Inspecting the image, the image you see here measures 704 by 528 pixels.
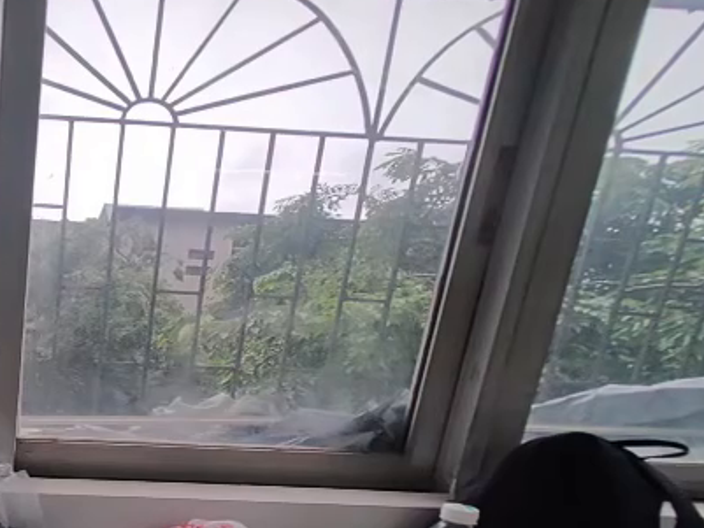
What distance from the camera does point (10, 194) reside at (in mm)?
674

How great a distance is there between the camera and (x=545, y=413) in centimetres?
129.3

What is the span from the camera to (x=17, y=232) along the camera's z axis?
0.673 metres

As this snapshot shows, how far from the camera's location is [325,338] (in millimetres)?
2317

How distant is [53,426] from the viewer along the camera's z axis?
94.9 cm

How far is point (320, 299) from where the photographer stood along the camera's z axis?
8.887 feet

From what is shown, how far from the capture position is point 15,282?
66.7cm

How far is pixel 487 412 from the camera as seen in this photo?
37.82 inches

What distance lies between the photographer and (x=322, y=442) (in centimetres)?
95.4
